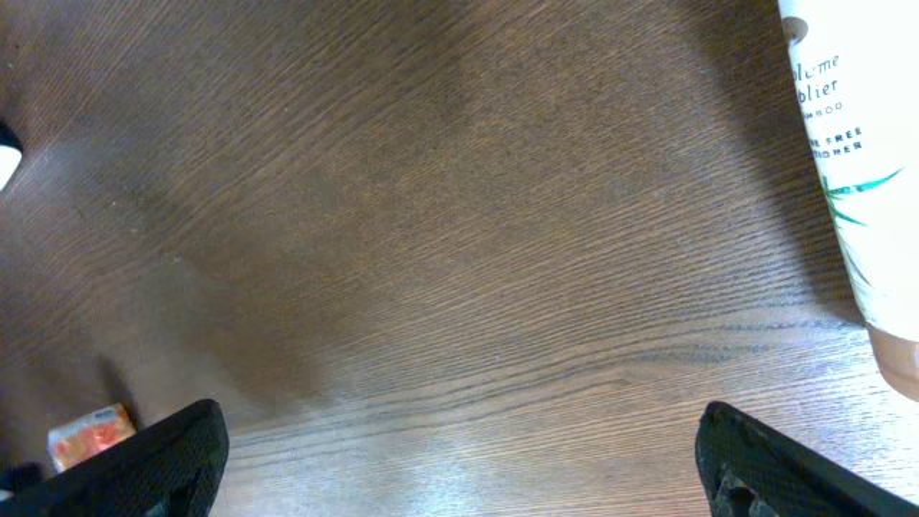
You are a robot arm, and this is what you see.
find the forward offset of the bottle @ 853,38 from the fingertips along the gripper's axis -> It's 6.0 cm.
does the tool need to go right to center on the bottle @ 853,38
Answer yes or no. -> Yes.
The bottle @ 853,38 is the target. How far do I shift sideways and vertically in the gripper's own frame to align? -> The gripper should go 10.2 cm to the right and 7.3 cm up.
